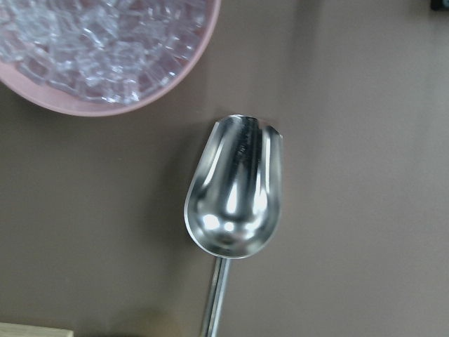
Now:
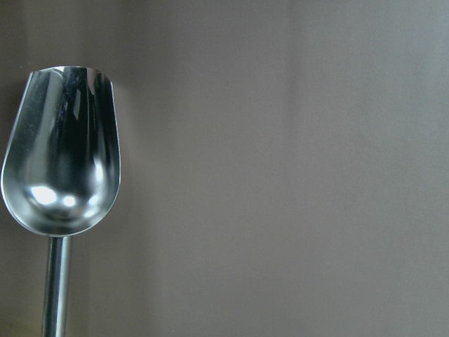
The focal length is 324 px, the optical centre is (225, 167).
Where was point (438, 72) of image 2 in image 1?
out of view
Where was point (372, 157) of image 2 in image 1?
out of view
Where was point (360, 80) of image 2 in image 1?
out of view
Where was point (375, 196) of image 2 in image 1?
out of view
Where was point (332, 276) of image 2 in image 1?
out of view
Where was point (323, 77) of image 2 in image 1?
out of view
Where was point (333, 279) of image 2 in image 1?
out of view
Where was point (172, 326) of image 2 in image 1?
out of view
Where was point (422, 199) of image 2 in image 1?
out of view
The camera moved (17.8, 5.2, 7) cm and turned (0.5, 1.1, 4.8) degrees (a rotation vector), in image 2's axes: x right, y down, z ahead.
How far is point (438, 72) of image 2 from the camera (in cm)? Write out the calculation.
Match in image 1: out of view, so can't triangulate
Depth by eye ≈ 31.3 cm
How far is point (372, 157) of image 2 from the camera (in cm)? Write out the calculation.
Match in image 1: out of view, so can't triangulate
Depth by eye ≈ 32.1 cm
